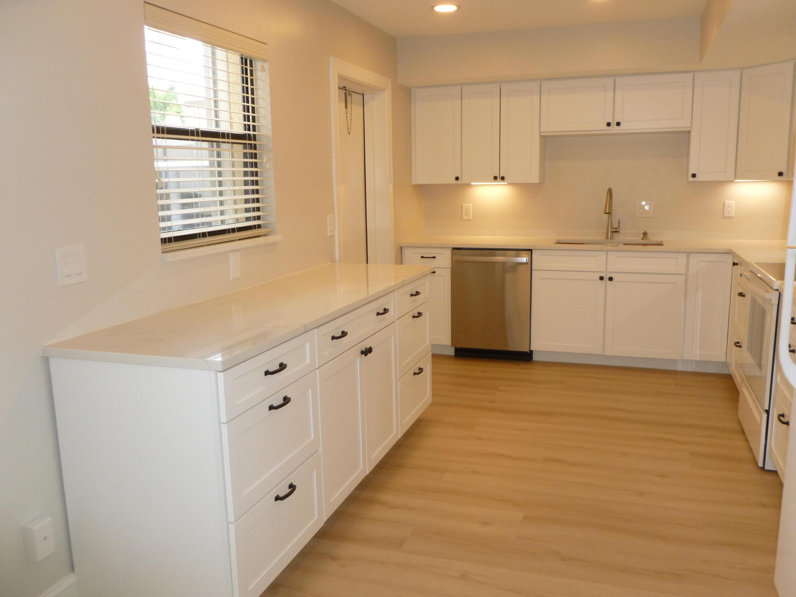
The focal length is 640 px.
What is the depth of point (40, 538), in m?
1.921
